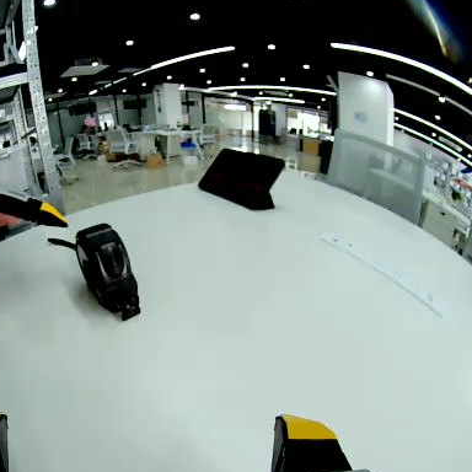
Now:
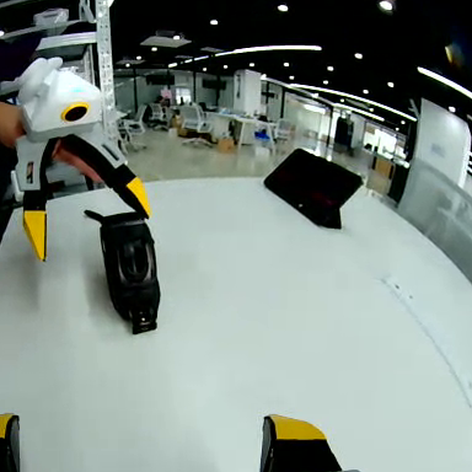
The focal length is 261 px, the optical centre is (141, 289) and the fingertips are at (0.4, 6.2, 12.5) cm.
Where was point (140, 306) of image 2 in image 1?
[123, 297]
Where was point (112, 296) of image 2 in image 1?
[96, 295]
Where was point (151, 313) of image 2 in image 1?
[133, 301]
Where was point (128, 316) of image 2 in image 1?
[115, 307]
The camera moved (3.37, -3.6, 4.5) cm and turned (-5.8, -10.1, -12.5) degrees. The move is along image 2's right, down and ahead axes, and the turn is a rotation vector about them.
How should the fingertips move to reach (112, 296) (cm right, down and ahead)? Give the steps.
In image 1: (96, 295)
Lens distortion: small
Corrected for the turn = (96, 295) rotated by (5.8, 10.1, 12.5) degrees = (145, 264)
Shift in x = 145 - 112 = 33 px
Pixels from centre = 145 - 141 = 4 px
Depth = (focal length · move right - pixels from centre · move ahead) / shift = (261 · 3.37 - 4 · 4.5) / 33 = (879.57 - 18) / 33 = 861.57 / 33 = 26.1 cm
Right of the camera = (x - centre x) · depth / focal length = (112 - 141) · 26.1 / 261 = -2.9 cm
Down from the camera = (y - centre y) · depth / focal length = (296 - 289) · 26.1 / 261 = 0.7 cm
From the fingertips = (right, down, depth) - fingertips = (-2.9, 0.7, 26.1) - (0.4, 6.2, 12.5) = (-3.3, -5.5, 13.6) cm
Between the fingers? no
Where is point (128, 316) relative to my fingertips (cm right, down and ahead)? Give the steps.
In image 1: (115, 307)
Lens distortion: small
Corrected for the turn = (115, 307) rotated by (5.8, 10.1, 12.5) degrees = (160, 280)
Shift in y = 280 - 316 = -36 px
Pixels from centre = 280 - 289 = -9 px
Depth = (focal length · move down - pixels from centre · move ahead) / shift = (261 · (-3.6) - (-9) · 4.5) / (-36) = (-939.6 - (-40.5)) / (-36) = -899.1 / (-36) = 25.0 cm
Right of the camera = (x - centre x) · depth / focal length = (128 - 141) · 25.0 / 261 = -1.2 cm
Down from the camera = (y - centre y) · depth / focal length = (316 - 289) · 25.0 / 261 = 2.6 cm
From the fingertips = (right, down, depth) - fingertips = (-1.2, 2.6, 25.0) - (0.4, 6.2, 12.5) = (-1.6, -3.6, 12.5) cm
Between the fingers? no
